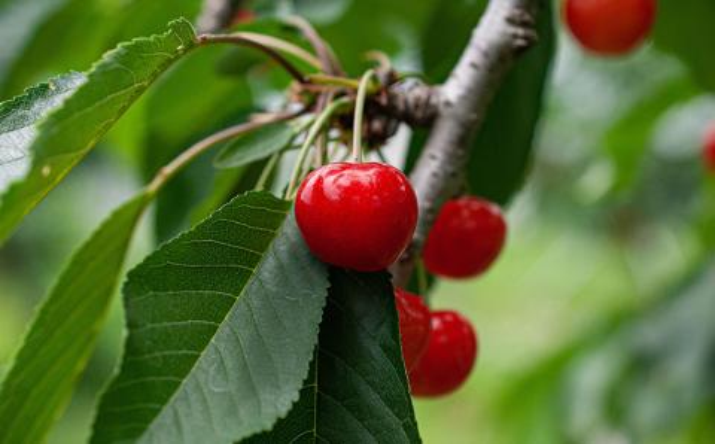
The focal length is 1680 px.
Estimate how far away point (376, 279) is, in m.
0.316
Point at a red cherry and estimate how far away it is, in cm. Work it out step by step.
Pixel: (356, 215)
Endpoints: (295, 206), (416, 222)
Size in the image = √((416 - 295)² + (222 - 206)²) = 122 px
Physical size ≈ 2.2 cm
Depth = focal length · physical size / size in the image = 1680 · 2.2 / 122 = 30.3 cm
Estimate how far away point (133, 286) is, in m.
0.297
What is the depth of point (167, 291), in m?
0.300
